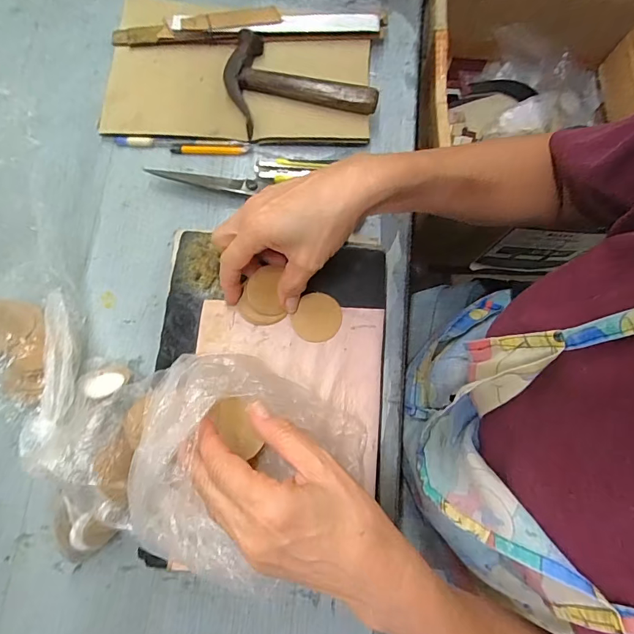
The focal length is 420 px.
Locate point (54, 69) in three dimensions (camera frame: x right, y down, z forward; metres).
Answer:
(-0.310, -0.292, 0.490)

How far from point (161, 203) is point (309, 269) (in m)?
0.22

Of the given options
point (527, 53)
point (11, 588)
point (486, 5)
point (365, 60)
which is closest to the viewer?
point (11, 588)

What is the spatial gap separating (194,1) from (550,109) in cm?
52.6

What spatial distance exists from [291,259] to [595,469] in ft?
0.79

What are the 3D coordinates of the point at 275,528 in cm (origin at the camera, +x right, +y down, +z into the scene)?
(-2.3, 11.7, 23.0)

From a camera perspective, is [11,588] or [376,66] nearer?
[11,588]

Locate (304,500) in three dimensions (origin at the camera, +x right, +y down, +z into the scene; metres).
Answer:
(-0.007, 0.106, 0.238)

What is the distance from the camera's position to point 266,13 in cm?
48.2

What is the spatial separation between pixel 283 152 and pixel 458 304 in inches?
10.77

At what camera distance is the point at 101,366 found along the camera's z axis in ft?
1.25

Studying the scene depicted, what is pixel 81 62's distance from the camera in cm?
49.2

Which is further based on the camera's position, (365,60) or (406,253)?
(365,60)

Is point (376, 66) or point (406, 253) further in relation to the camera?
point (376, 66)

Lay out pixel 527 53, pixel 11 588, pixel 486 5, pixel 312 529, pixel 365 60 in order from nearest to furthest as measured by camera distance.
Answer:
pixel 312 529 < pixel 11 588 < pixel 365 60 < pixel 486 5 < pixel 527 53

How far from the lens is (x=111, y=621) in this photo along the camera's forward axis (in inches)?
14.03

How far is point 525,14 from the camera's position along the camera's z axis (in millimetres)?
615

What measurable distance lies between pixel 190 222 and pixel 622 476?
1.377 ft

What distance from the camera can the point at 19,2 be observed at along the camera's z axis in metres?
0.52

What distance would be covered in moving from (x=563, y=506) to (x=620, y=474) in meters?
0.04

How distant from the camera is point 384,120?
477 mm

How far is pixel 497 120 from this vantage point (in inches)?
25.44

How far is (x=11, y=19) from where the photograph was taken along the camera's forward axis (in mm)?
510
